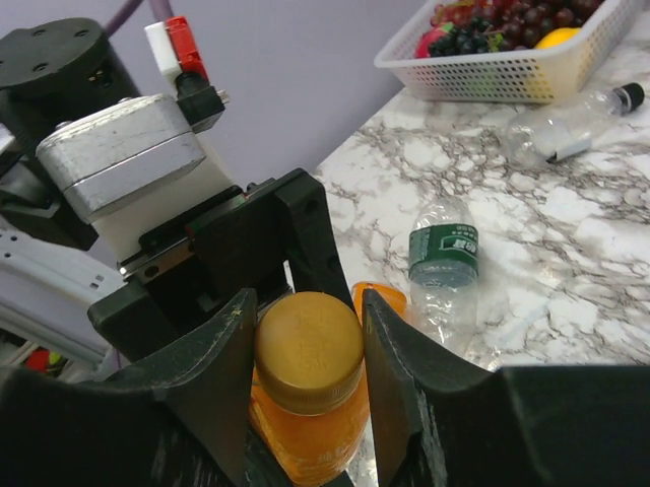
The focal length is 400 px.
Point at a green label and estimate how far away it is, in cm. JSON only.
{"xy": [441, 242], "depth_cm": 42.5}
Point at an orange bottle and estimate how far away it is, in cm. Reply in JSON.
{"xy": [310, 408], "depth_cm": 13.4}
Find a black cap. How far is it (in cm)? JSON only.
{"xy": [635, 91], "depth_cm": 44.3}
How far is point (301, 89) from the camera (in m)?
0.741
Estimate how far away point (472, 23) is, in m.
0.553
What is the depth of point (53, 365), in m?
1.840
